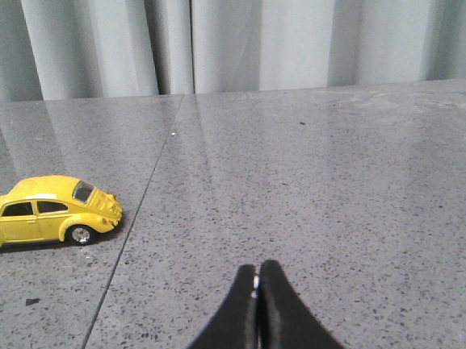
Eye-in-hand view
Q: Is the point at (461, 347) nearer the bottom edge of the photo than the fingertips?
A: yes
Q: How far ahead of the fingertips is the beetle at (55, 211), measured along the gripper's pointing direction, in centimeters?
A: approximately 15 centimeters
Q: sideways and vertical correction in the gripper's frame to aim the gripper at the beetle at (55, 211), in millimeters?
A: 140 millimeters to the left / 41 millimeters down
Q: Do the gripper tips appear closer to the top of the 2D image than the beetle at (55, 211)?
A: no
